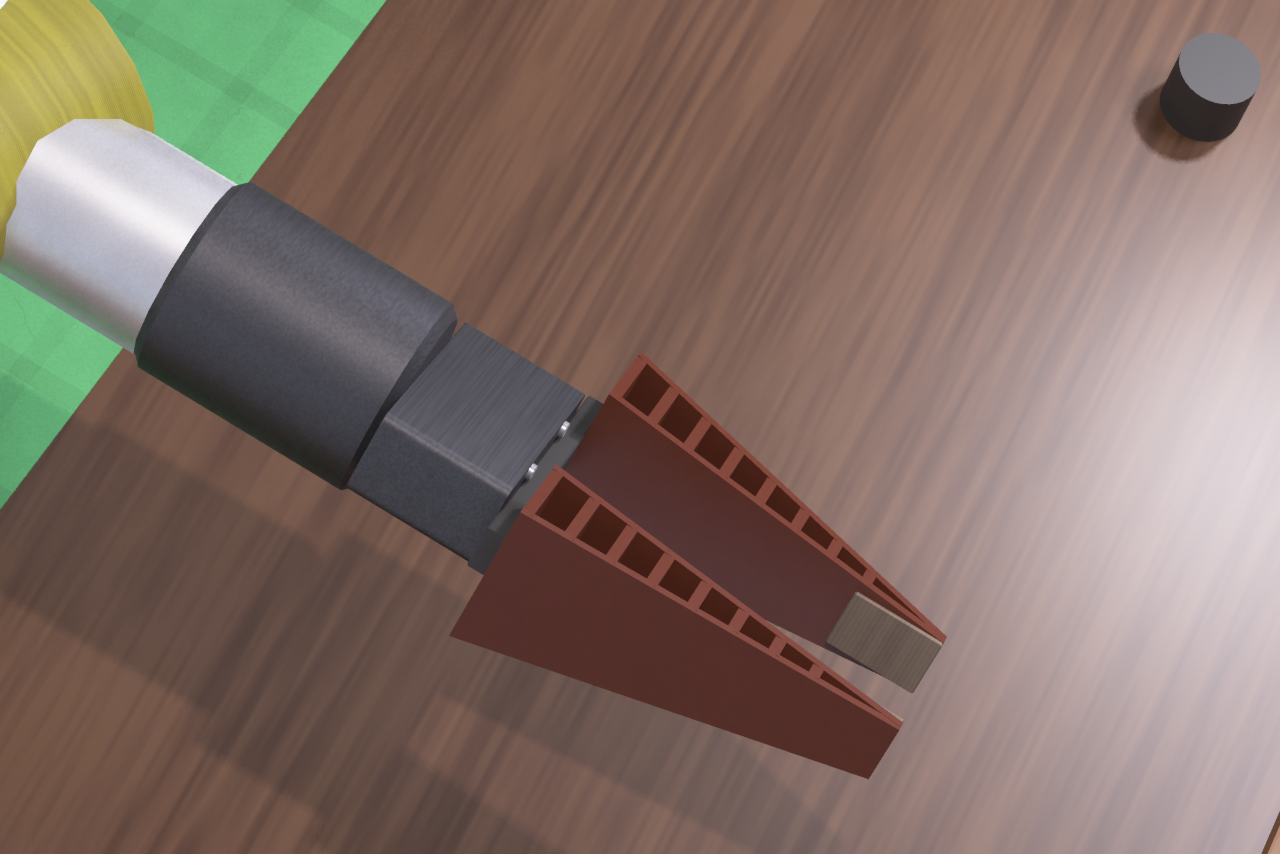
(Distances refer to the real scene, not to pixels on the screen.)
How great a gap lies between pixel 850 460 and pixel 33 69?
35.3 cm

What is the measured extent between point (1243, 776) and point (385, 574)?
0.271 metres

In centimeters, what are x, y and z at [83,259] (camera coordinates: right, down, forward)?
(-14.8, -4.4, 140.8)

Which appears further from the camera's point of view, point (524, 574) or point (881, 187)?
point (881, 187)

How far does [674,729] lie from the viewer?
5.243ft

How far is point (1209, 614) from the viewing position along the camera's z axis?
1.655 meters

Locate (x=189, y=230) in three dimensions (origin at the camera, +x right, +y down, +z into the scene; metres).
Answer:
(-0.119, -0.052, 1.406)

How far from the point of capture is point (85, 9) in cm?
142.0

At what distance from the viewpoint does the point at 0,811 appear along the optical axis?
5.056ft

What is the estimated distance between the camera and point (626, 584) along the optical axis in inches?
53.89

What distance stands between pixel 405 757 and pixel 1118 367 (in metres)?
0.278

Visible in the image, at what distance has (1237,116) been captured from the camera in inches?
68.39

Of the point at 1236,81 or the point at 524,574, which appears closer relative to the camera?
the point at 524,574

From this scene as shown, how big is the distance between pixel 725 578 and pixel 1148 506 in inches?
10.10

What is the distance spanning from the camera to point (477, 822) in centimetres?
157.0

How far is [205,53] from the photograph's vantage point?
1685 mm

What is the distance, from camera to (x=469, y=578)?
63.38 inches

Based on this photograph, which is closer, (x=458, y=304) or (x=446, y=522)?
(x=446, y=522)

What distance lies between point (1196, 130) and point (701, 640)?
428 millimetres

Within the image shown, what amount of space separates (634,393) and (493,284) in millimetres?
195

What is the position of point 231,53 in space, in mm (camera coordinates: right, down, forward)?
(-130, -119, 1687)
